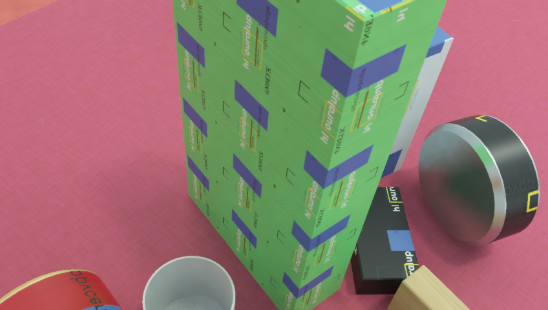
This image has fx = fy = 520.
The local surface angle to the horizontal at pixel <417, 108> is 90°.
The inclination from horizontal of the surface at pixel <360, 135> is 90°.
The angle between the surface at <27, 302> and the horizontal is 3°.
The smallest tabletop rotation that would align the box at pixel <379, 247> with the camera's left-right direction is 87°.
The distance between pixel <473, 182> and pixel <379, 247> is 7 centimetres.
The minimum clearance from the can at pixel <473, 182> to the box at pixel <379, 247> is 2 centimetres.
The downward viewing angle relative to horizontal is 49°.
